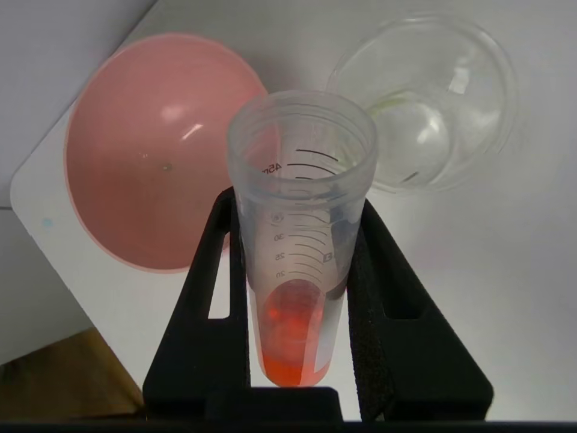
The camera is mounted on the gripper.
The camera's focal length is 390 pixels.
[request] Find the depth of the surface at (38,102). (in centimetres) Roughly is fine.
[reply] The surface at (38,102) sits about 30 cm away.
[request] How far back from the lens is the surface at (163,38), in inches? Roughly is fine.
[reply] 9 in from the camera.
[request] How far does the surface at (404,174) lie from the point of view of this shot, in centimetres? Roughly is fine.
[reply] About 28 cm.
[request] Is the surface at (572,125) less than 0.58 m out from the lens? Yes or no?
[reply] Yes
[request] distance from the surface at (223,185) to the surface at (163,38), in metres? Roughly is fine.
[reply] roughly 0.11 m
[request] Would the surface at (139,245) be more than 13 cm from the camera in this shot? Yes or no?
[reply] Yes
